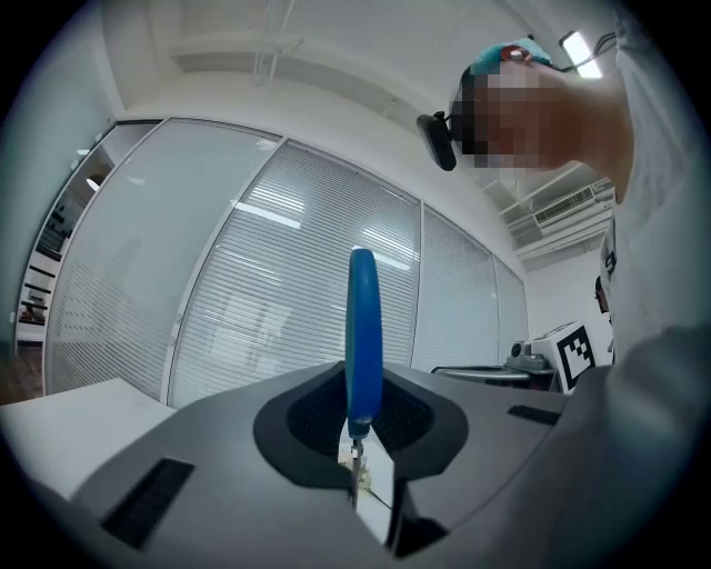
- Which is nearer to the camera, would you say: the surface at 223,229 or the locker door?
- There isn't a locker door in this view.
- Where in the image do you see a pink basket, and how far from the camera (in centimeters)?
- I can't find the pink basket in this picture.
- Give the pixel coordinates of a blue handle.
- 363,332
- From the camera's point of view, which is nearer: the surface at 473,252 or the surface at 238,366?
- The surface at 238,366
